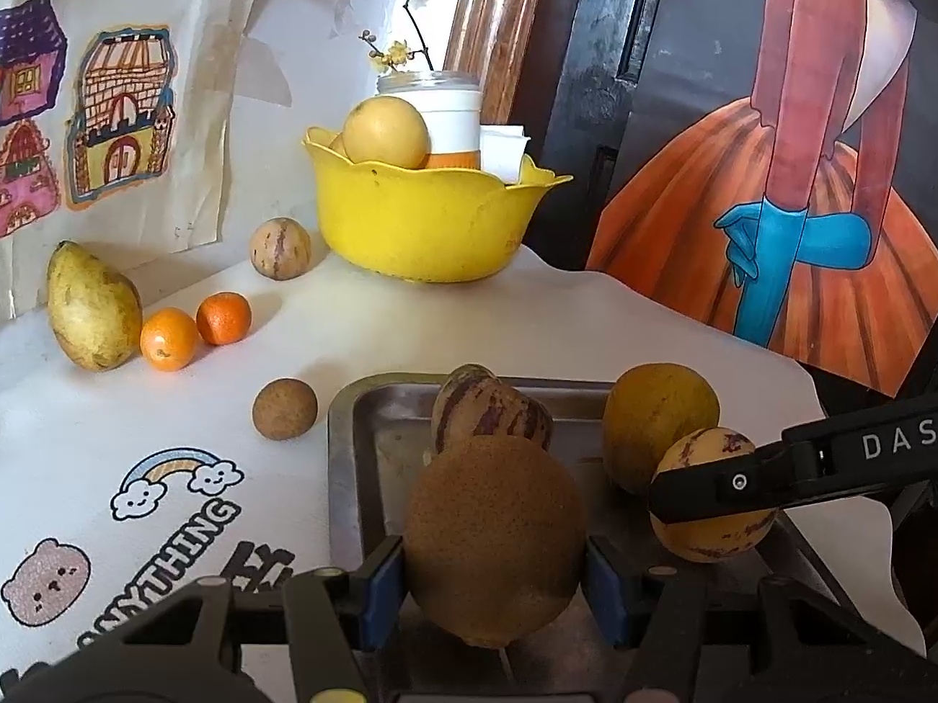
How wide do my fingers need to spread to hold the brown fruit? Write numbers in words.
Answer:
five centimetres
